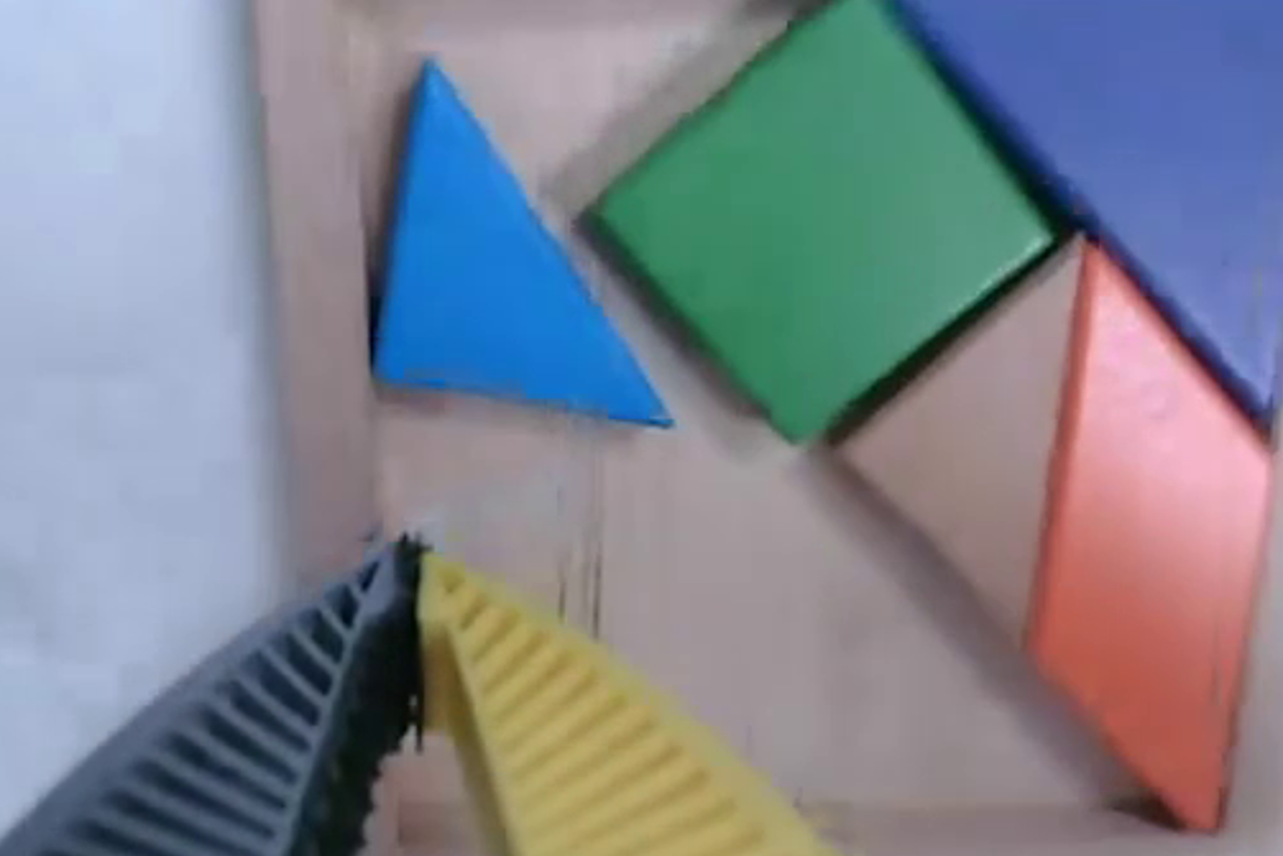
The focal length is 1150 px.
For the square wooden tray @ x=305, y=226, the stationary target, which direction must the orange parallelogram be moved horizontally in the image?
Left.
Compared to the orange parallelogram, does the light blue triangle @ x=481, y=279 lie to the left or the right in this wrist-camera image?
Left.
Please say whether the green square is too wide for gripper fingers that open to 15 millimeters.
Yes.
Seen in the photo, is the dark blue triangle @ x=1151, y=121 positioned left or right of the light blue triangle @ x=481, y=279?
Right.
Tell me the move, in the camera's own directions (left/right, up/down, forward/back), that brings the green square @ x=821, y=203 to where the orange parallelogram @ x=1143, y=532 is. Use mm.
Right by 38 millimeters, down by 36 millimeters, forward by 9 millimeters.
